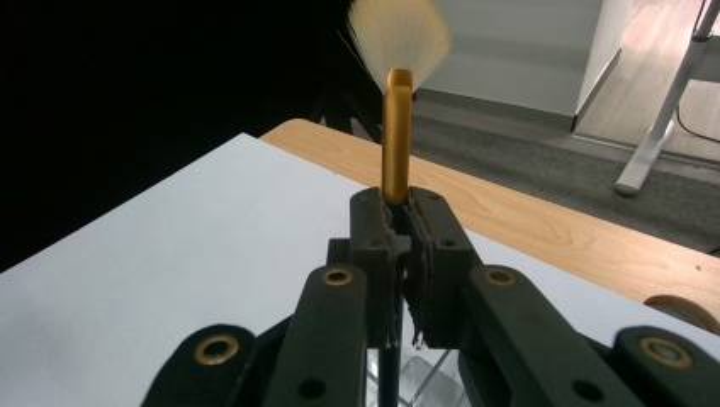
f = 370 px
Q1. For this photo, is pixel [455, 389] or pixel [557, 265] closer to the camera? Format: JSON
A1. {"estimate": "pixel [455, 389]"}

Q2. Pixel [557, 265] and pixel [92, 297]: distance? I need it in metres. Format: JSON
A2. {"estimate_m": 0.441}

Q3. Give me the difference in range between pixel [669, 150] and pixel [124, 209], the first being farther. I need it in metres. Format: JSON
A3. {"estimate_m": 0.924}

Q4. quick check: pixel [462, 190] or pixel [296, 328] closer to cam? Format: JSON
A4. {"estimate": "pixel [296, 328]"}

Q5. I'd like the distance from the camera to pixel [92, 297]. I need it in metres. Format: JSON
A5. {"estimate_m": 0.356}

